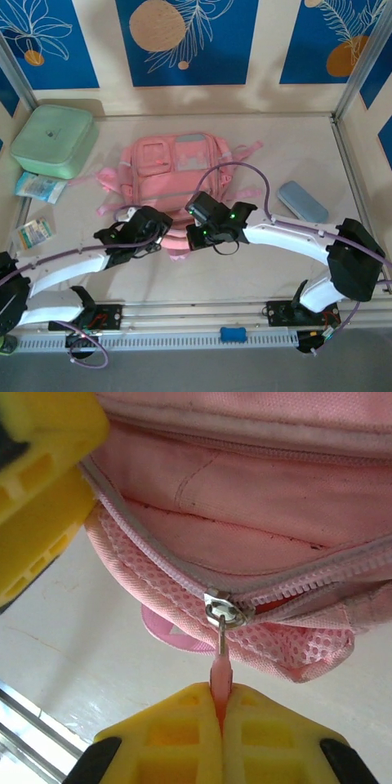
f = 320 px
Work out whether the zip at (344, 567) or the surface at (148, 637) is the more distant one.
the surface at (148, 637)
distance from camera to the surface at (240, 595), in centimetres?
11.0cm
Depth-wise, which is further back, the surface at (205, 579) or the surface at (188, 553)?
the surface at (188, 553)
